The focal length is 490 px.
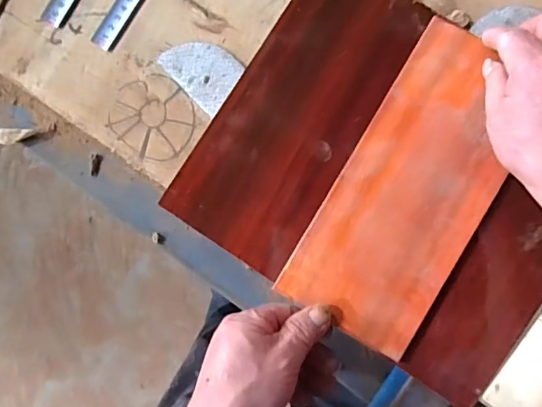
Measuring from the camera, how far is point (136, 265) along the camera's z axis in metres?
1.282

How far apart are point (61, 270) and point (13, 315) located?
0.174 meters

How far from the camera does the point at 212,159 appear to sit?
15.66 inches

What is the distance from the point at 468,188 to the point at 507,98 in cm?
8.0

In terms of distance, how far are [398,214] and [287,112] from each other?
0.392 ft

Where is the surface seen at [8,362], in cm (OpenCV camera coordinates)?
(-67.6, 40.8, 129.9)

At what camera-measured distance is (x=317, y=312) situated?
374mm

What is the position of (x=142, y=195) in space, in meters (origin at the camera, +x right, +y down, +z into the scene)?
(-0.117, -0.008, 0.452)

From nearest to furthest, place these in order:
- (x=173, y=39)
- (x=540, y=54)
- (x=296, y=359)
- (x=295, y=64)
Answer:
1. (x=540, y=54)
2. (x=296, y=359)
3. (x=295, y=64)
4. (x=173, y=39)

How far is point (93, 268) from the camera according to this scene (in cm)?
129.1

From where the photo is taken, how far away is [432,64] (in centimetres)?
37.7

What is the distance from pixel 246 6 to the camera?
0.431 m

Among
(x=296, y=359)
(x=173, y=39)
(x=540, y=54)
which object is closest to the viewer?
(x=540, y=54)

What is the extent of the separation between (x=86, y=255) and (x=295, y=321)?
3.412ft

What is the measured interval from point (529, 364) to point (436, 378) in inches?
31.65

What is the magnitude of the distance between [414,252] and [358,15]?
0.636 ft

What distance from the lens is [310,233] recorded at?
1.274ft

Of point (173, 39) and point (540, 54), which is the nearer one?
point (540, 54)

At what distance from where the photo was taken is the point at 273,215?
0.400 m

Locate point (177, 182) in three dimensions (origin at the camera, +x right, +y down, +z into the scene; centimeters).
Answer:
(-7.6, -1.8, 40.2)

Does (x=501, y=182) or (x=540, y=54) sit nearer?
(x=540, y=54)

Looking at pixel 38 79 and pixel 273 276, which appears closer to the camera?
pixel 273 276

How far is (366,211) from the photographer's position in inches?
15.06
